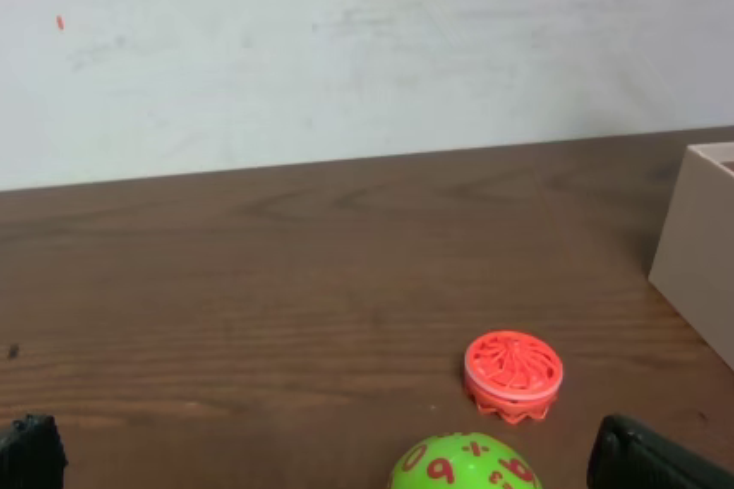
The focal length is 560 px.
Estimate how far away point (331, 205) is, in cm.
52.6
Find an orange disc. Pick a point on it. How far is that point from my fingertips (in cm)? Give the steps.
Where the fingertips would meet: at (311, 445), depth ≈ 9.5 cm
Orange disc: at (511, 364), depth ≈ 30.4 cm
Forward = object depth - fingertip depth = 30.4 - 9.5 = 20.9 cm
Right of the fingertips ≈ 10.8 cm
Down from the fingertips ≈ 3.0 cm
Straight-line distance = sqrt(forward^2 + right^2 + down^2) = sqrt(20.9^2 + 10.8^2 + 3.0^2) = 23.7 cm
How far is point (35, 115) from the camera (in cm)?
56.2
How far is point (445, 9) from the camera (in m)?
0.529
